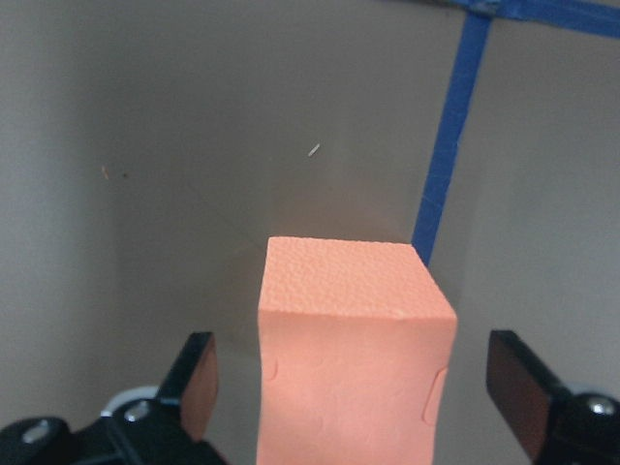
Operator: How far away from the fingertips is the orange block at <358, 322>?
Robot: 3.0 cm.
